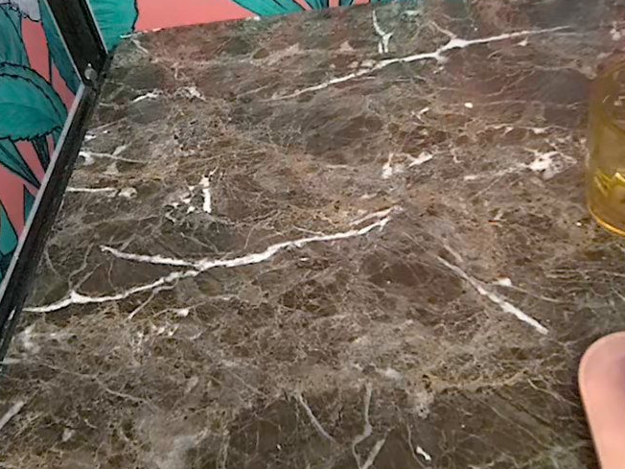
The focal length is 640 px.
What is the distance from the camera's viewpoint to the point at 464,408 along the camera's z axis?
39.6cm

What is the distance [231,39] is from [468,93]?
0.25 metres

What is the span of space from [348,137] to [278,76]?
0.11 metres

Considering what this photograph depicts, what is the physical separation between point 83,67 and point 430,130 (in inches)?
16.26

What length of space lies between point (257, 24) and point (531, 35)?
0.897 feet

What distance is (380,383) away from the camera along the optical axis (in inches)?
16.19

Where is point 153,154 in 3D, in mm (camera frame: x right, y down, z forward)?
(-145, -69, 571)

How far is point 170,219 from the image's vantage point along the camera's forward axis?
0.52m

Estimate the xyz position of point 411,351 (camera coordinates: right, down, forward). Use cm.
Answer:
(6.0, 6.7, 42.2)

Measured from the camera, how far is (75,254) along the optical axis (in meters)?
0.51

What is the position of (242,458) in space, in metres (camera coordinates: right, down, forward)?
(-0.044, 0.123, 0.392)

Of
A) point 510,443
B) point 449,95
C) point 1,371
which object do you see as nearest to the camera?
point 510,443

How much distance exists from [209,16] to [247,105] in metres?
0.16

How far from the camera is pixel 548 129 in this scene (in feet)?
1.74

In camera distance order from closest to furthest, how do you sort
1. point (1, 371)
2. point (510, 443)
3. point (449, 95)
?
point (510, 443) → point (1, 371) → point (449, 95)

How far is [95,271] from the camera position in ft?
1.62

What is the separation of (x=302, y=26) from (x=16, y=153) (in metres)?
0.31

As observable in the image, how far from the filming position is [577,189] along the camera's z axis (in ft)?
1.60

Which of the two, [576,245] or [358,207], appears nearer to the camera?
[576,245]

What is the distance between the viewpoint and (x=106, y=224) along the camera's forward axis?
0.52 meters

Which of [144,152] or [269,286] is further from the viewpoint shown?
[144,152]

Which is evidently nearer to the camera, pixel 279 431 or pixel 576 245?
pixel 279 431

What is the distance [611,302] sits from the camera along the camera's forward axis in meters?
0.43
